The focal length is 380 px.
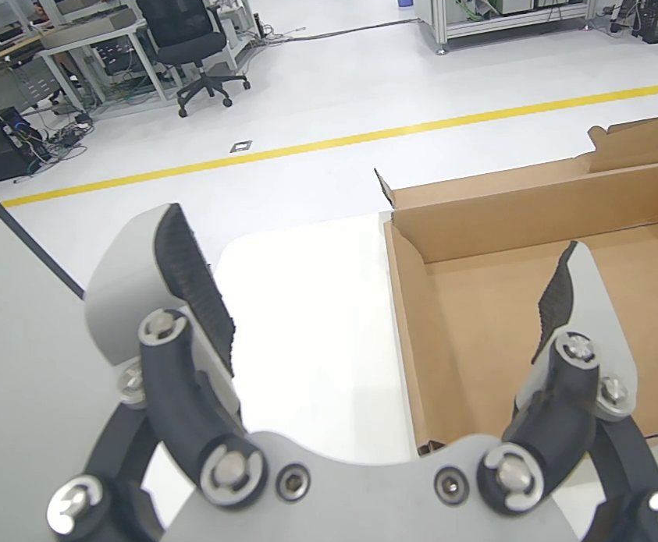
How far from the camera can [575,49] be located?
86.14 inches

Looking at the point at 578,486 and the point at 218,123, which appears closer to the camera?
the point at 578,486

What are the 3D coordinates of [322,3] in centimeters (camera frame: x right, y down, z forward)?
(-10.9, -339.8, 436.6)

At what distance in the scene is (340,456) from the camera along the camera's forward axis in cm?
29.7

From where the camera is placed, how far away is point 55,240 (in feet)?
6.768

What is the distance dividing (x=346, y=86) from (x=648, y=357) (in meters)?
2.730

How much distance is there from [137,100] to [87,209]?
1.748 metres

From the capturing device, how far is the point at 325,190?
178.3 centimetres

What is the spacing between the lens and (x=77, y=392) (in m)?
0.547

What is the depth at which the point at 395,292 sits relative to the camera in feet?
0.974

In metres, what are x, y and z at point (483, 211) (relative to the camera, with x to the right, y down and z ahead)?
(0.158, -0.060, 0.366)

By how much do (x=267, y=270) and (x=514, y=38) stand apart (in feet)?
10.068

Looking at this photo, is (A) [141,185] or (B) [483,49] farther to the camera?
(B) [483,49]

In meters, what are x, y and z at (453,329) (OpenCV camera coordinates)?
(0.113, 0.053, 0.336)

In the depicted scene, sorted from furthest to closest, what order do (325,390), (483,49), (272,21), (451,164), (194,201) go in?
(272,21) → (483,49) → (194,201) → (451,164) → (325,390)

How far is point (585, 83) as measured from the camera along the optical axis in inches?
74.23

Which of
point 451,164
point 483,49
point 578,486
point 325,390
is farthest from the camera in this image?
point 483,49

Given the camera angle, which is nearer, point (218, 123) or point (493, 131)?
point (493, 131)

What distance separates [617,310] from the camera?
30.2 cm

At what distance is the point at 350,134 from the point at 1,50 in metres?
3.064

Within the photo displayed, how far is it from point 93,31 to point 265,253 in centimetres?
358.6

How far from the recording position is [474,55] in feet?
8.071

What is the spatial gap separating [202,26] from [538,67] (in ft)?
8.079
